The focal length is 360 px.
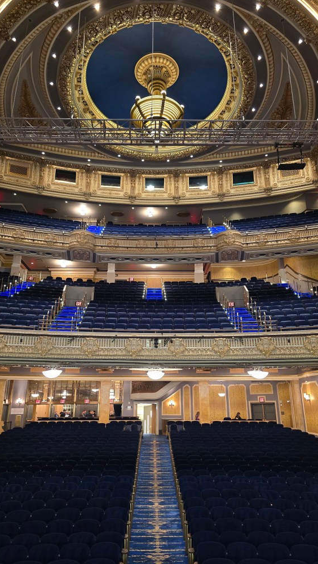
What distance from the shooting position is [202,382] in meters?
15.5

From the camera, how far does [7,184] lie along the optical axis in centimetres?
2096

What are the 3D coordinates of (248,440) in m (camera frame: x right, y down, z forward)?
(2.81, 4.95, 11.12)

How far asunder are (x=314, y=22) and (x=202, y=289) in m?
12.2

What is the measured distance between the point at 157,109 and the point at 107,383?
44.1ft

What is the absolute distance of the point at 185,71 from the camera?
17860 millimetres

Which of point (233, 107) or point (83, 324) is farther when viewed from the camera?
point (233, 107)

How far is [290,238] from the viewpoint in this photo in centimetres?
1931

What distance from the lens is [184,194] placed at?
921 inches

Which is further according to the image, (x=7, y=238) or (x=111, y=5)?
(x=7, y=238)

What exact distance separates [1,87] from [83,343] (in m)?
12.3

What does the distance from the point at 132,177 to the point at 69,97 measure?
22.2 feet

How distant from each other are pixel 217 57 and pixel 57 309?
14149 mm

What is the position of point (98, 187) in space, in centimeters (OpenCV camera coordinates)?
(-393, -614, 2304)

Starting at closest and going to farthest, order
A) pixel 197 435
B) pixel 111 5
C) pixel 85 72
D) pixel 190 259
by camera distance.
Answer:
pixel 197 435
pixel 111 5
pixel 85 72
pixel 190 259

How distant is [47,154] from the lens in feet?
71.0

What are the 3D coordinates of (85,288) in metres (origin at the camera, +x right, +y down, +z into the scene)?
(-4.02, 0.34, 19.42)

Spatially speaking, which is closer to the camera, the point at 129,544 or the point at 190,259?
the point at 129,544

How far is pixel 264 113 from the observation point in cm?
1883

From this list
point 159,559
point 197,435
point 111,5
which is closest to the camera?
point 159,559

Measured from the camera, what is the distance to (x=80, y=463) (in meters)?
8.33

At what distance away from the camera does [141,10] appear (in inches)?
564

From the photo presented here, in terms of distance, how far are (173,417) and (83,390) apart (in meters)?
4.95
